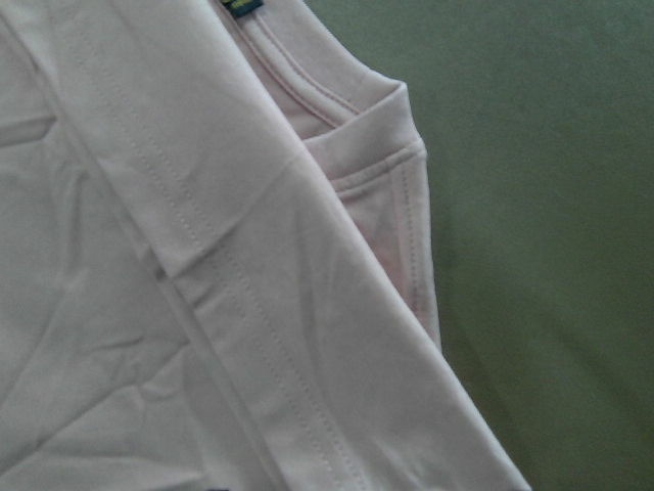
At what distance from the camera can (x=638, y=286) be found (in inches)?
5.94

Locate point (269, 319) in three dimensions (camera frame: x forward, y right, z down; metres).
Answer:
(0.153, -0.019, 0.024)

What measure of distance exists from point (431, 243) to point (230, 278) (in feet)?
0.219

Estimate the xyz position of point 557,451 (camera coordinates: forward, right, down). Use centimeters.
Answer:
(14.8, 7.2, 6.5)

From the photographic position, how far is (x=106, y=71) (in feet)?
0.526

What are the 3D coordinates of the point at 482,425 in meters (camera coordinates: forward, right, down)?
(0.144, 0.047, 0.055)

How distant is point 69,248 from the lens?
15.8 centimetres

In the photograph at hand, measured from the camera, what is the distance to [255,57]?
16.1 cm

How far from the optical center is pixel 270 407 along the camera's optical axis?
0.494 feet

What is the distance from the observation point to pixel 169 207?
0.157 metres

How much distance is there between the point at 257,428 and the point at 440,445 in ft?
0.191

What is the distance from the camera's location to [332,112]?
0.158 metres

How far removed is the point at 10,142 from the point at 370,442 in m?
0.156

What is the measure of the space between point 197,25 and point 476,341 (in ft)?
0.457

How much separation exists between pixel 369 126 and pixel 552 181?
0.063m

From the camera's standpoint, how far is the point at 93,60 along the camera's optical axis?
0.527 feet

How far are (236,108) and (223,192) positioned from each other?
28 millimetres

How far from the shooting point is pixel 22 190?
0.160m
